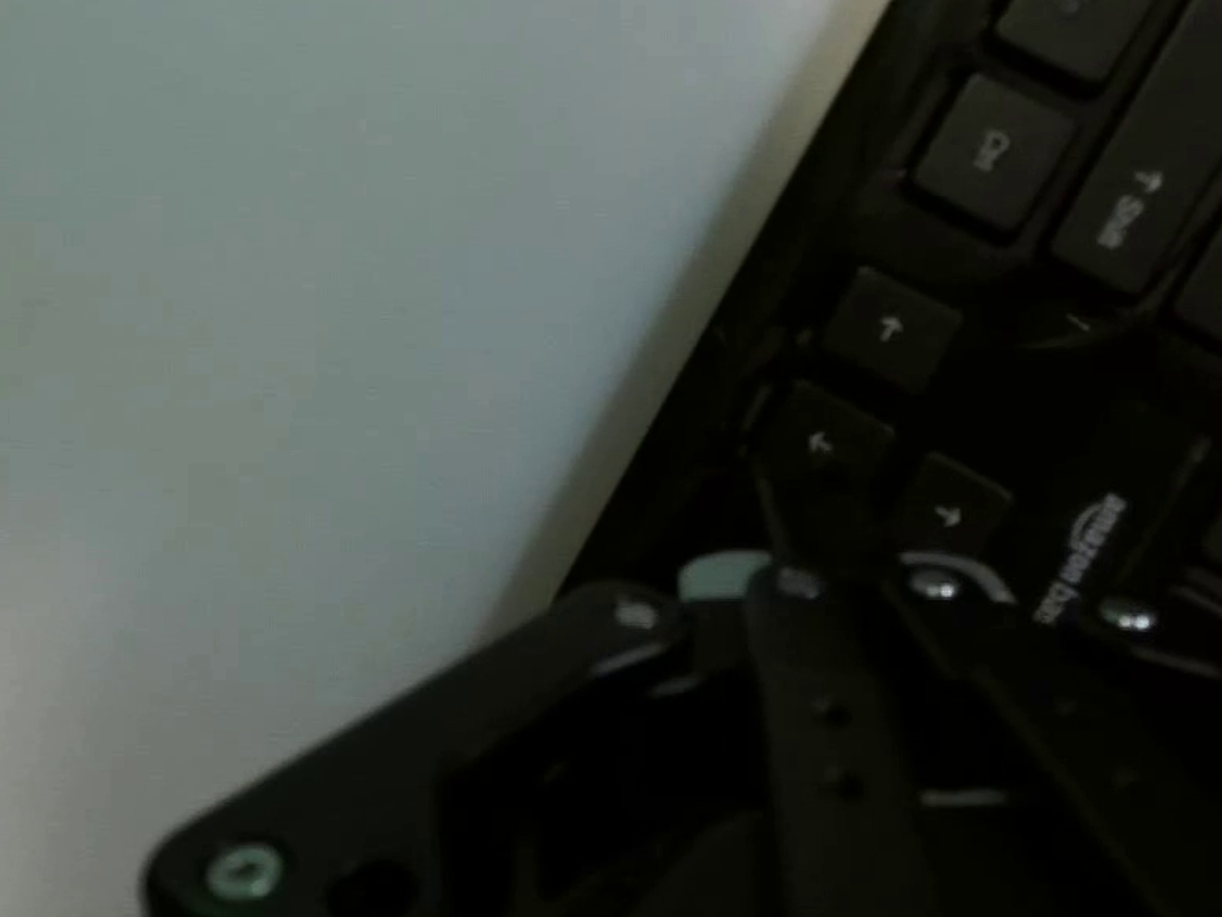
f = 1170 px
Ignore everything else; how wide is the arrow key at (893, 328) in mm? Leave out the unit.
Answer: 17
